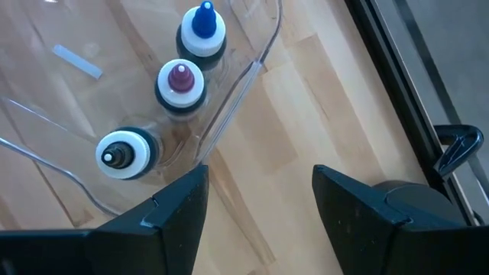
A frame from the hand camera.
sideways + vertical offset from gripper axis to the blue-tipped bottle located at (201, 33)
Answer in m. It's 0.036 meters left and 0.062 meters up.
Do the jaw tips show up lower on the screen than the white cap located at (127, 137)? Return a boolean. True.
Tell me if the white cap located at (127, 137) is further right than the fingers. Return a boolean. false
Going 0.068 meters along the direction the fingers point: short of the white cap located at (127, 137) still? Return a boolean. false
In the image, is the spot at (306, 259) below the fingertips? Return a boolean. True.
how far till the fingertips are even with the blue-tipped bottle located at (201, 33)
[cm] Approx. 6.4 centimeters.
